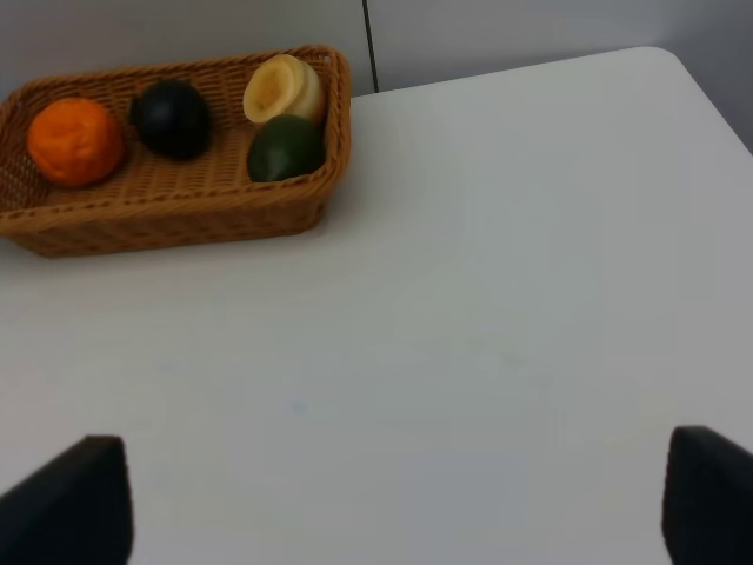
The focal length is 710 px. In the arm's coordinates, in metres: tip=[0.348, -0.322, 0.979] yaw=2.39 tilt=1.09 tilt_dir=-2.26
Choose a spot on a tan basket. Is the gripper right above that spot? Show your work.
Tan basket: pixel (160, 203)
Spot straight below the gripper: below the image
Error right in the image ≈ -0.179 m
Error up in the image ≈ 0.305 m
Image right, in the arm's axes = (cos(yaw), sin(yaw)) = (cos(2.39), sin(2.39)) = (-0.731, 0.683)
Image up, in the arm's axes = (-sin(yaw), cos(yaw)) = (-0.683, -0.731)
Move = error right × image right + error up × image up = -0.179 × (-0.731, 0.683) + 0.305 × (-0.683, -0.731) = (-0.077, -0.345) m
Target = tip + move = (0.348, -0.322) + (-0.077, -0.345) = (0.271, -0.667) m
Length of the move = √((-0.077)² + (-0.345)²) = 0.353 m
Lined up (within 0.02 m)? 0.353 ≥ 0.02, so no
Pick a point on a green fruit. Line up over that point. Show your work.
Green fruit: pixel (286, 150)
Spot straight below the gripper: below the image
Error right in the image ≈ -0.094 m
Error up in the image ≈ 0.356 m
Image right, in the arm's axes = (cos(yaw), sin(yaw)) = (cos(2.39), sin(2.39)) = (-0.731, 0.683)
Image up, in the arm's axes = (-sin(yaw), cos(yaw)) = (-0.683, -0.731)
Move = error right × image right + error up × image up = -0.094 × (-0.731, 0.683) + 0.356 × (-0.683, -0.731) = (-0.174, -0.324) m
Target = tip + move = (0.348, -0.322) + (-0.174, -0.324) = (0.174, -0.646) m
Length of the move = √((-0.174)² + (-0.324)²) = 0.368 m
Lined up to begin with (within 0.02 m)? 0.368 ≥ 0.02, so no
